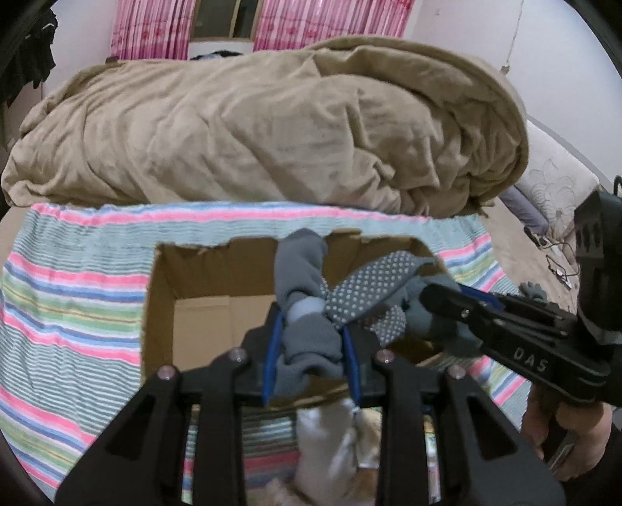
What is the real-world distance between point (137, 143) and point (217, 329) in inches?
11.45

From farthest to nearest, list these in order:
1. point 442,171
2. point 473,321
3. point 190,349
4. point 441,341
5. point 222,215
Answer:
point 442,171 > point 222,215 > point 190,349 > point 441,341 > point 473,321

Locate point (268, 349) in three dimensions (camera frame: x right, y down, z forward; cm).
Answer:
(-1.5, 3.5, 8.0)

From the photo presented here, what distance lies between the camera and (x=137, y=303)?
191 mm

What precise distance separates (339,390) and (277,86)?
380mm

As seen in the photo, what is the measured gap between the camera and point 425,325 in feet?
0.479

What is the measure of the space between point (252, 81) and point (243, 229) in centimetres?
29.0

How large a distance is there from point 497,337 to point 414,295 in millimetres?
74

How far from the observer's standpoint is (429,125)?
1.010 feet

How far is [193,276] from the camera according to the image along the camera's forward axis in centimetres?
18.5

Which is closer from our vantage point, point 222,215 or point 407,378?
point 407,378

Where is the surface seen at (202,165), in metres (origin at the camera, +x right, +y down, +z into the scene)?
(-0.141, -0.113, 0.277)

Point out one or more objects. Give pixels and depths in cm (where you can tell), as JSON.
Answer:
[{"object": "dotted grey sock", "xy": [306, 311], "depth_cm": 9.9}, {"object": "open cardboard box", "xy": [163, 311], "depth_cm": 15.5}, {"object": "striped blanket", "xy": [70, 295]}, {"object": "pale pillow", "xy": [551, 187]}]

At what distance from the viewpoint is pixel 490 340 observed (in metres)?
0.087

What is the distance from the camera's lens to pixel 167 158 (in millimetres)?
264

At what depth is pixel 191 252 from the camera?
0.565ft

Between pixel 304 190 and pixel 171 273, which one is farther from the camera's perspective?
pixel 304 190

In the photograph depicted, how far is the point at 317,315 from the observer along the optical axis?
9.6 cm
